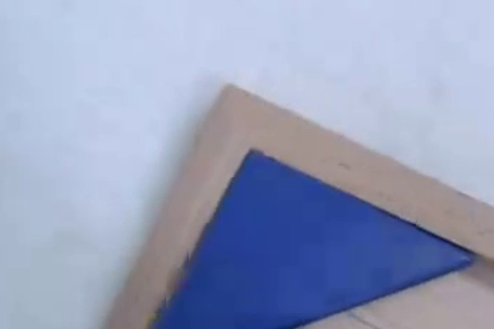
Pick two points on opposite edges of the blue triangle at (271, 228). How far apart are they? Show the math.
Actual size ≈ 3.5 cm
Opposite edges: (245, 157), (306, 324)
Apparent size = √((306 - 245)² + (324 - 157)²) = 178 px
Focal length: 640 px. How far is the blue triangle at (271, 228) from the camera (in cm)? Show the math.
Depth = focal length × actual size / apparent size = 640 × 3.5 / 178 = 12.6 cm
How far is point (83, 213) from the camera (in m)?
0.125
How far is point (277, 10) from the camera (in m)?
0.129
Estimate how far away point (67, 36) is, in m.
0.127
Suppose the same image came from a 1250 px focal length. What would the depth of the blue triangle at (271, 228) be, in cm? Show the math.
Depth = focal length × actual size / apparent size = 1250 × 3.5 / 178 = 24.6 cm
